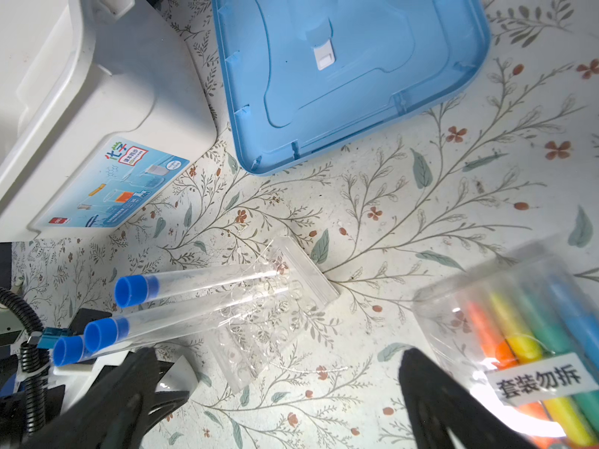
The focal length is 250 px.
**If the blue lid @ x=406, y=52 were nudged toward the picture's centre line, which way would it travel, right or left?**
left

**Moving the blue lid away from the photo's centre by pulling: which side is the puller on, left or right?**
right

